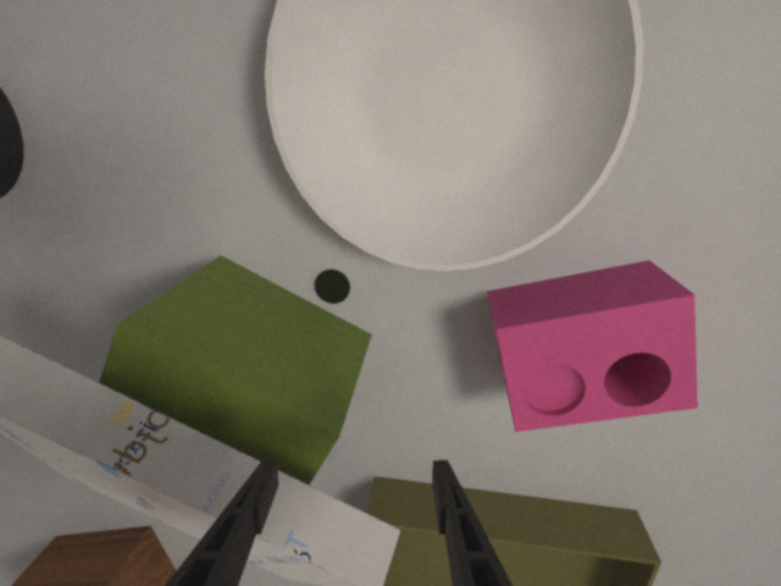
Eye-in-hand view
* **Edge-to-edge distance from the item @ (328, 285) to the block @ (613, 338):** 8.1 centimeters
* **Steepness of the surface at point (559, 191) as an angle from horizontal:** 49°
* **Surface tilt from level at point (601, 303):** 90°
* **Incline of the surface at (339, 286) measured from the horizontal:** 0°
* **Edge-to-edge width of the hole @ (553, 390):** 3.1 centimeters
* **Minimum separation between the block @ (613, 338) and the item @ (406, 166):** 2.7 centimeters
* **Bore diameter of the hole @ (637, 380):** 3.1 centimeters
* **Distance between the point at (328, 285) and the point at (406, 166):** 8.4 centimeters
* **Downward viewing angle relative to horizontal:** 67°
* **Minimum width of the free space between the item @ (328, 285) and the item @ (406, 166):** 4.3 centimeters
